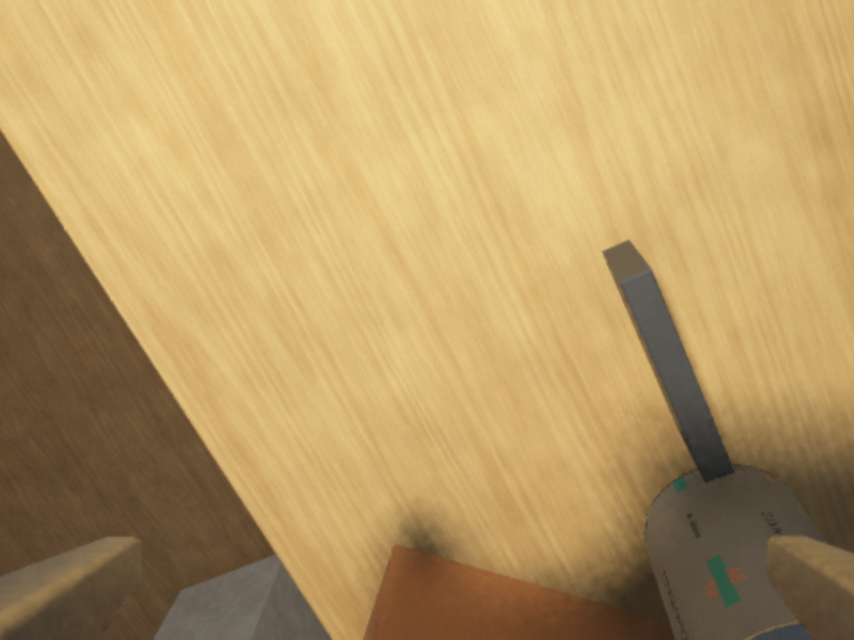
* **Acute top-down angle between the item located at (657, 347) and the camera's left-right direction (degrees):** 64°
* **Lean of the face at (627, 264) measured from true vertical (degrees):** 0°
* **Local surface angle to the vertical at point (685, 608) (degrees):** 0°
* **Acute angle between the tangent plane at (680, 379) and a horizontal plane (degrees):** 0°
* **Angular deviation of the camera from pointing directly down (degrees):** 21°
